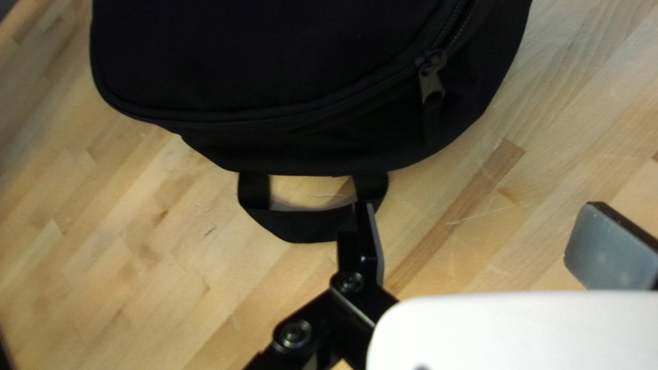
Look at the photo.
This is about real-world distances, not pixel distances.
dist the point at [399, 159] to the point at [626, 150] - 139mm.
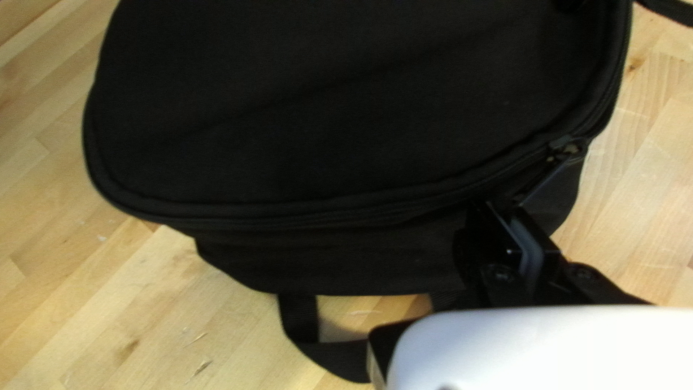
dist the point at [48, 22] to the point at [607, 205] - 562mm.
